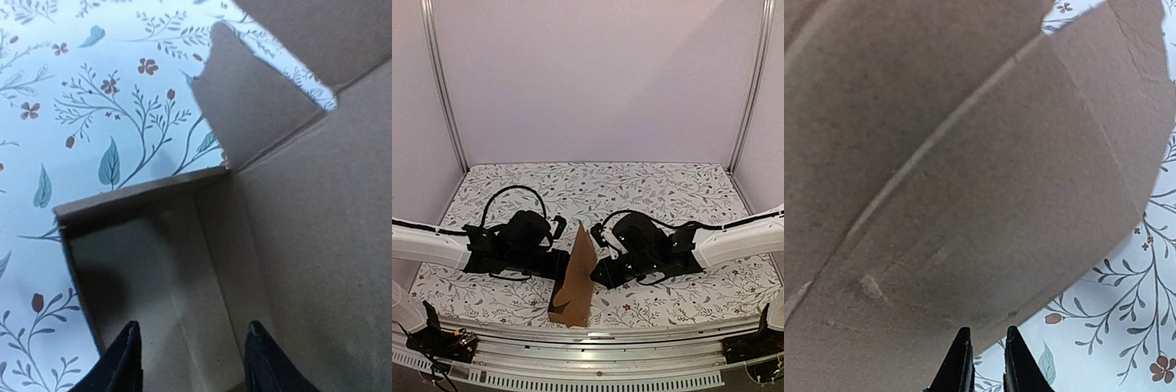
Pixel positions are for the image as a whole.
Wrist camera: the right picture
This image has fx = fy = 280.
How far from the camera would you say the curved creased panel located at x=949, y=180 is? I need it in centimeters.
About 6.7 cm
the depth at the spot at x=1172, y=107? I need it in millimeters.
About 143 mm
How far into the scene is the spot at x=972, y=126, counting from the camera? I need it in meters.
About 0.061 m
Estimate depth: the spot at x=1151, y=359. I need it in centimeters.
About 12.1 cm
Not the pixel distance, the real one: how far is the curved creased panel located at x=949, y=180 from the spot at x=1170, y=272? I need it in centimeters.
About 14.0 cm
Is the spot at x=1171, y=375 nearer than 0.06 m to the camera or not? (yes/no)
No
